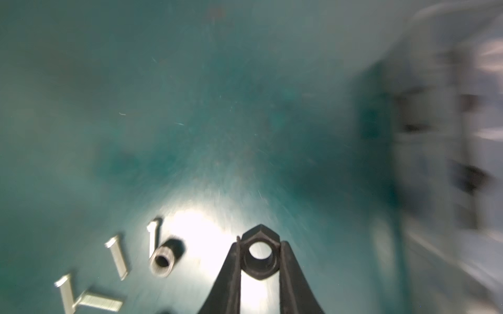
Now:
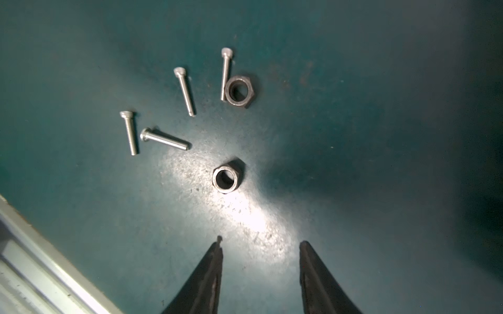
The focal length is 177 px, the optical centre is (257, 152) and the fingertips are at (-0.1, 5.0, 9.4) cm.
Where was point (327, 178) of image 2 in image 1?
out of view
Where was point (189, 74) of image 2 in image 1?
[122, 237]
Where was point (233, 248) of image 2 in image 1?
out of view
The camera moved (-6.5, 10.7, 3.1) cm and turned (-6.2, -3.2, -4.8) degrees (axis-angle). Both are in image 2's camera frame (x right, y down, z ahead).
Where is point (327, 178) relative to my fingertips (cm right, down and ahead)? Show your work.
Match in image 1: out of view, so can't triangulate
Depth by eye ≈ 14.0 cm
Right of the camera ≈ 5.5 cm
Down from the camera ≈ 1.9 cm
From the fingertips = (right, down, depth) − fingertips = (5.5, 1.9, 14.0) − (-0.1, 5.0, 9.4) = (5.6, -3.1, 4.6) cm
Would the fingertips close on that exact spot? no
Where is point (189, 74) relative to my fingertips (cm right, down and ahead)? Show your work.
Match in image 1: (122, 237)
Lens distortion: small, but non-square pixels can throw off triangulation
Depth by eye ≈ 14.6 cm
Right of the camera ≈ -5.7 cm
Down from the camera ≈ -6.1 cm
From the fingertips = (right, down, depth) − fingertips = (-5.7, -6.1, 14.6) − (-0.1, 5.0, 9.4) = (-5.6, -11.1, 5.2) cm
Would the fingertips close on that exact spot? no
